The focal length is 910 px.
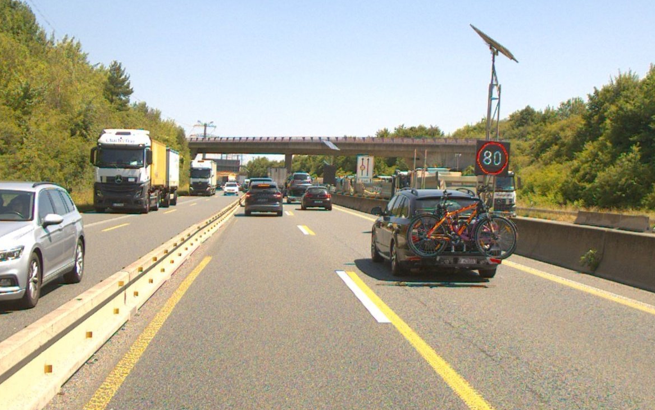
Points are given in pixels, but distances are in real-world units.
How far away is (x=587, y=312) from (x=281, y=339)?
14.3ft

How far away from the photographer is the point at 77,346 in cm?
730

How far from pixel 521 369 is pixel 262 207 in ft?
115

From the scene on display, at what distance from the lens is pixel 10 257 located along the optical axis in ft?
36.6

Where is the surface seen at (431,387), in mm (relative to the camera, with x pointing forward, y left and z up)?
(6783, -768, -1286)

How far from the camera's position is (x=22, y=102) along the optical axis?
47359mm

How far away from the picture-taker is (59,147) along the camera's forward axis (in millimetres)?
54573

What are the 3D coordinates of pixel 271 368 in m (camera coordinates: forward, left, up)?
(7.54, 0.47, -1.29)

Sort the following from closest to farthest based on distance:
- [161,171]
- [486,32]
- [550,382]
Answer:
[550,382]
[486,32]
[161,171]

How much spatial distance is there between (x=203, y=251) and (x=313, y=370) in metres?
13.1

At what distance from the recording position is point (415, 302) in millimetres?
11946

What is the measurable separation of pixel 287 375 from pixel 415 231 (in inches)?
256

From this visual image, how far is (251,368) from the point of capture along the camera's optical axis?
294 inches

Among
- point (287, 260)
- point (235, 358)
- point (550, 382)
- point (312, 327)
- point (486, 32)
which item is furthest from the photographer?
point (486, 32)

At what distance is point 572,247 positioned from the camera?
18.5 metres

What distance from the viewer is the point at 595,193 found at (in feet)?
254

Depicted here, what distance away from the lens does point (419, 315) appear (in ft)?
35.4

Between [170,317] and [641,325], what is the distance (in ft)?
17.3

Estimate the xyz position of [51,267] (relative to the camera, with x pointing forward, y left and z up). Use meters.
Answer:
(11.54, 3.54, -0.77)

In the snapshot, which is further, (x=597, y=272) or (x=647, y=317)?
(x=597, y=272)

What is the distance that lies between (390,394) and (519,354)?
2232 millimetres

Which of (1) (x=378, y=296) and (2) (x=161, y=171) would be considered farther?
(2) (x=161, y=171)

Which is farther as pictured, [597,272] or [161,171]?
[161,171]
